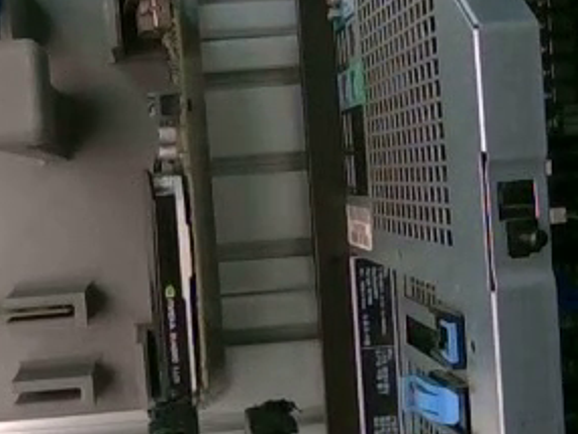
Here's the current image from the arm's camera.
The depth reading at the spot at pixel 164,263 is 28.4 cm.
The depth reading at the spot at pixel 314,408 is 37.9 cm.
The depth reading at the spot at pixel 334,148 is 35.8 cm.
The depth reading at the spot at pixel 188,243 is 28.4 cm.
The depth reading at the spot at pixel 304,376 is 37.8 cm.
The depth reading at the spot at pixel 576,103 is 37.1 cm.
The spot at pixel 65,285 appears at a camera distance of 35.3 cm.
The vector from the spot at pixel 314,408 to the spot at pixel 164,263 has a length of 13.2 cm.
